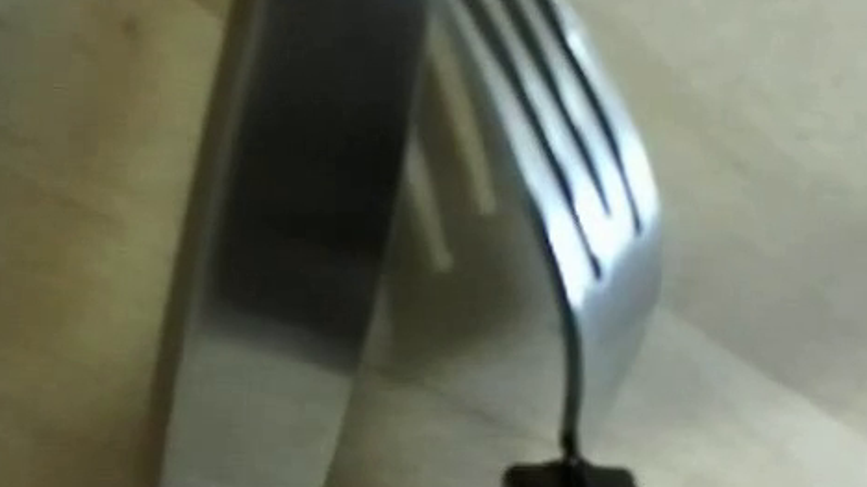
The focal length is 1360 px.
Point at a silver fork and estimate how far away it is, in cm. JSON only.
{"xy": [588, 149], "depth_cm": 15.2}
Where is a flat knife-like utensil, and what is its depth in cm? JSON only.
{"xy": [288, 221], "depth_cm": 15.9}
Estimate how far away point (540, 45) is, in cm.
14.8
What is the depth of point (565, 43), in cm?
14.8
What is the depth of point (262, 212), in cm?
15.8
